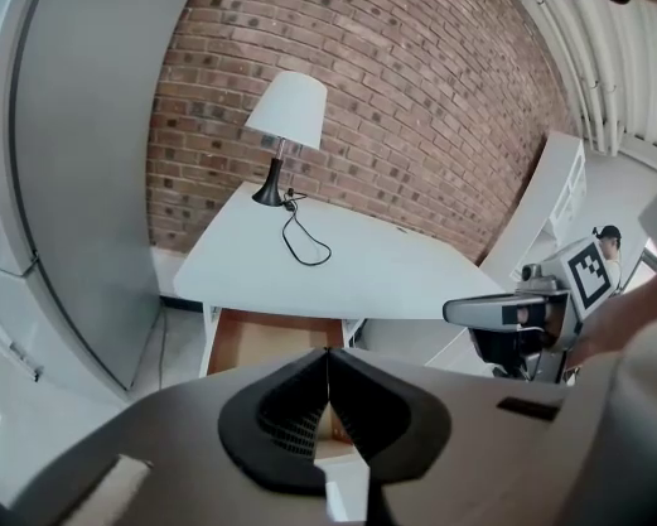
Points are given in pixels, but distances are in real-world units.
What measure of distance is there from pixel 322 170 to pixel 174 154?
23.22 inches

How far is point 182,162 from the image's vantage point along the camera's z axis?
1.853 ft

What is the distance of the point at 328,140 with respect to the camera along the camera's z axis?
0.666 m

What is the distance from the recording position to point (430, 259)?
0.710 meters

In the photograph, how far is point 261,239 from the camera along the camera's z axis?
1.242ft

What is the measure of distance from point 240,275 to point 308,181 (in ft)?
1.950

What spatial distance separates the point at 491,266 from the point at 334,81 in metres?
1.637

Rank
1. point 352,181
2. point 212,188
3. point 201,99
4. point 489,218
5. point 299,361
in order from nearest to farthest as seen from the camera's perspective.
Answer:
point 299,361, point 201,99, point 212,188, point 352,181, point 489,218

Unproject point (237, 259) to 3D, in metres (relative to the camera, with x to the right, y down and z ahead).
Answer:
(-0.151, -0.006, 0.300)

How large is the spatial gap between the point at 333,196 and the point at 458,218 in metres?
0.854

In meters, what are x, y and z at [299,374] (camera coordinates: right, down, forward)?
(-0.012, 0.048, 0.075)

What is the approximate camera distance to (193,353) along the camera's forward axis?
75.7 cm

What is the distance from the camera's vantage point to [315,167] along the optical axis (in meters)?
0.718

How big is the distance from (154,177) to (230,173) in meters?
0.324

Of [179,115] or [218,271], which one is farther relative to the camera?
[179,115]

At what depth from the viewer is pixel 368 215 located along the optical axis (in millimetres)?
910

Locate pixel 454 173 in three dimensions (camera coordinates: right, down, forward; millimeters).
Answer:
(693, -484, 880)

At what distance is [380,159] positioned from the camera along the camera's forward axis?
75.7 centimetres

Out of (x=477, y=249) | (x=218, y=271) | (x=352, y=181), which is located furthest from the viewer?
(x=477, y=249)

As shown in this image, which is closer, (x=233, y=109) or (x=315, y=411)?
(x=315, y=411)

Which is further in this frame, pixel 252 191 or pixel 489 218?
pixel 489 218

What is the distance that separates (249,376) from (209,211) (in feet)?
2.737

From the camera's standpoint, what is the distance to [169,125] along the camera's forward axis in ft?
1.548
